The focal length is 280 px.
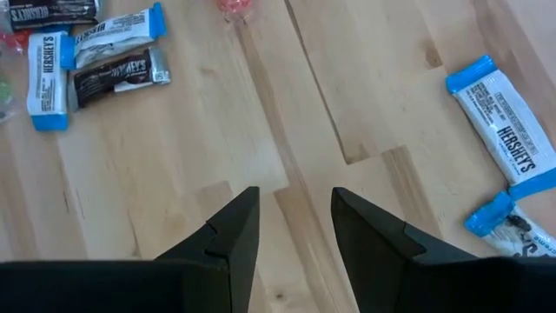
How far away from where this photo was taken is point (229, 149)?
8.47 inches

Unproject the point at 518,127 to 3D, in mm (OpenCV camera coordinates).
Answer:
(154, -18, 178)

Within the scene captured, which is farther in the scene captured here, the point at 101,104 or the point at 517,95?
the point at 101,104

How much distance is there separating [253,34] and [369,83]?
96 mm

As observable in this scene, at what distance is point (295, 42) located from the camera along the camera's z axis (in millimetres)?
212

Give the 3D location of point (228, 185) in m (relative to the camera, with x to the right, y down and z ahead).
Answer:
(-0.037, 0.023, 0.214)

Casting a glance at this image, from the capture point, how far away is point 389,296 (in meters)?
0.07

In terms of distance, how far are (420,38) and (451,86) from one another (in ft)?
0.14

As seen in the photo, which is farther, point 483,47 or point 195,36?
point 195,36

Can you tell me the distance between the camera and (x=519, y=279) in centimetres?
3.6

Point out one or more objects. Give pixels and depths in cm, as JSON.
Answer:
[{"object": "dark bar", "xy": [117, 78], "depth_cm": 21.9}]

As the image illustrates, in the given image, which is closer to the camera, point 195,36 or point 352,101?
point 352,101

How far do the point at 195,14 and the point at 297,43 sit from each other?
0.285 ft

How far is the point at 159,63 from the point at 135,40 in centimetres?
2.5

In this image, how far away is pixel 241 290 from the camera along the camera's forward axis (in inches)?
2.78

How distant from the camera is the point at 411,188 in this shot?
0.19 metres

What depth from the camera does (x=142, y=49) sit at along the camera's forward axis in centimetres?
22.7

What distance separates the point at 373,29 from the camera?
20.4cm
